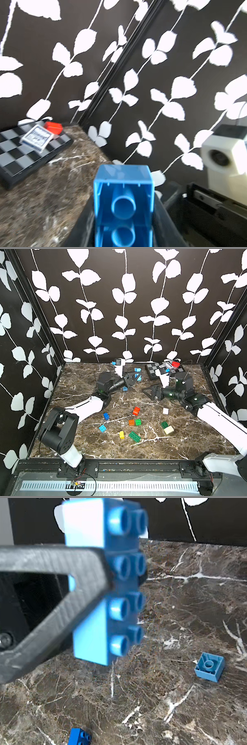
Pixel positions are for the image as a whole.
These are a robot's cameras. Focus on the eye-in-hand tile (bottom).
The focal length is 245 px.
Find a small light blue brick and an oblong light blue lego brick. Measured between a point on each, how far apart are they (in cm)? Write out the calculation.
Small light blue brick: pixel (209, 666), depth ≈ 37.4 cm
Oblong light blue lego brick: pixel (93, 633), depth ≈ 11.0 cm
Difference across the image ≈ 17.0 cm
Depth difference = 37.4 - 11.0 = 26.4 cm
Distance = √(difference across the image² + depth difference²) = √(17.0² + 26.4²) = 31.4 cm
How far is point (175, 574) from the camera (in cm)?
54.7
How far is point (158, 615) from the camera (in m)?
0.505
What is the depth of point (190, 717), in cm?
36.2
